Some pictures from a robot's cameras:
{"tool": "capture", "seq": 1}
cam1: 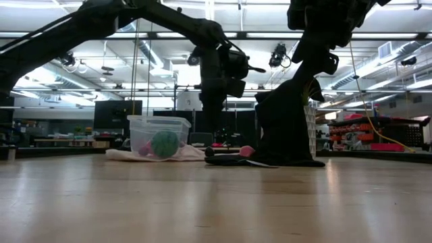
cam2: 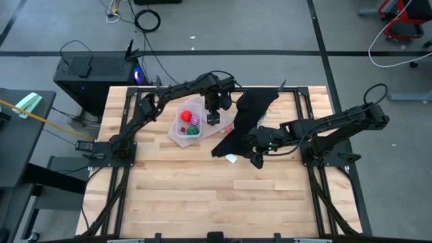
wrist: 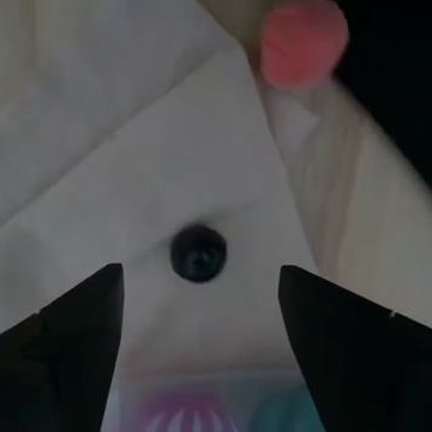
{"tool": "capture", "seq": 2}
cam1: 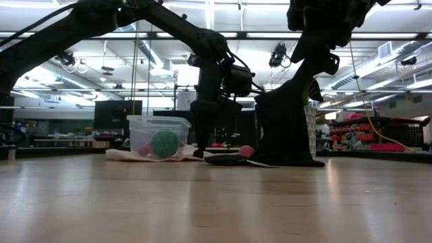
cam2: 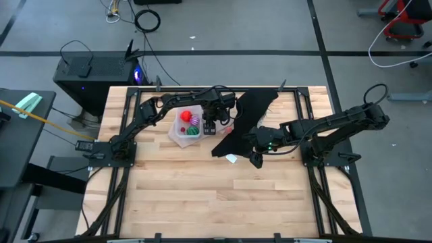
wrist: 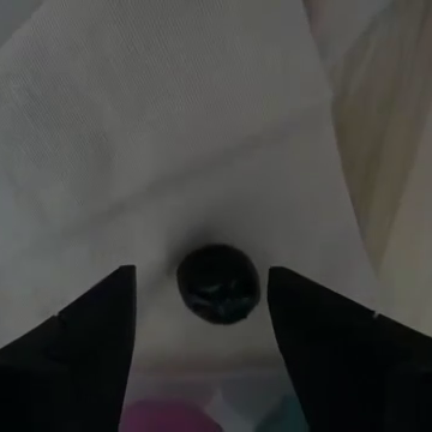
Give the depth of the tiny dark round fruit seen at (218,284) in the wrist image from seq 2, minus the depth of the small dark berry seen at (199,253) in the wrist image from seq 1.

-5.0 cm

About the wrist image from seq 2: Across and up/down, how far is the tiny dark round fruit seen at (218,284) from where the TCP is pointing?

right by 0.4 cm; up by 0.0 cm

